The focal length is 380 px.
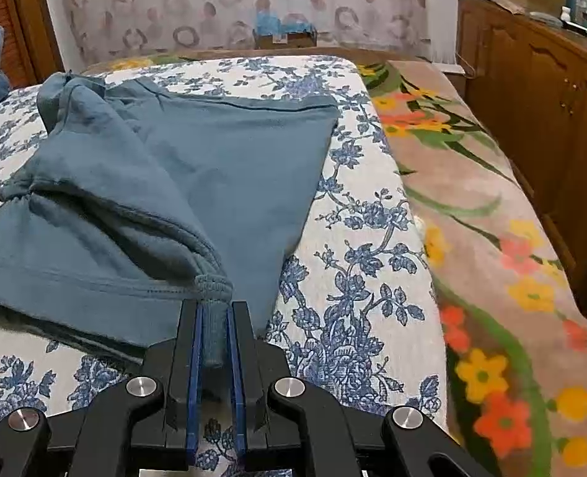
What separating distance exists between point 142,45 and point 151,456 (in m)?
2.419

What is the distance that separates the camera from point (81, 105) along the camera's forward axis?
281 mm

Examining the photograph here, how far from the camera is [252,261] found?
0.665 feet

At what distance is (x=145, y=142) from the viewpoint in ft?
0.943

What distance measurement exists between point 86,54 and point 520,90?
8.048ft

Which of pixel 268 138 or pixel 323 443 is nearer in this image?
pixel 323 443

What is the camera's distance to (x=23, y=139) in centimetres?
34.0

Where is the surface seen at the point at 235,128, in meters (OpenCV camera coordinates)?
(-0.047, -0.094, 0.314)

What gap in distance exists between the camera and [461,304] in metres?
0.502

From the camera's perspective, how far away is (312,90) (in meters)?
0.390

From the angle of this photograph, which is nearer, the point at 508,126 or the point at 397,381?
the point at 397,381

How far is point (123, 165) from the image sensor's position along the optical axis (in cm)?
23.8

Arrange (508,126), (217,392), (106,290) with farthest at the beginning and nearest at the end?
1. (508,126)
2. (106,290)
3. (217,392)

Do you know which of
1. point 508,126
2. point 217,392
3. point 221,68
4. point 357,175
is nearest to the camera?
point 217,392

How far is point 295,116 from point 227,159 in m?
0.092

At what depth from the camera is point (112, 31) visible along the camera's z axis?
75.20 inches

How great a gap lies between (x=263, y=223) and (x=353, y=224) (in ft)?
0.181

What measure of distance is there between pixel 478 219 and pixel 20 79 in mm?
1572

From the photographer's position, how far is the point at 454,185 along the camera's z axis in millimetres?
723

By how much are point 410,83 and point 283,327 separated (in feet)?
3.927

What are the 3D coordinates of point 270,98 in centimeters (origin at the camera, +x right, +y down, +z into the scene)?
(-2.0, -14.4, 37.7)

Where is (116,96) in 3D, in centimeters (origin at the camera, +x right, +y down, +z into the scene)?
(-19.6, -16.2, 38.0)

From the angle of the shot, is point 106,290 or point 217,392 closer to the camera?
point 217,392
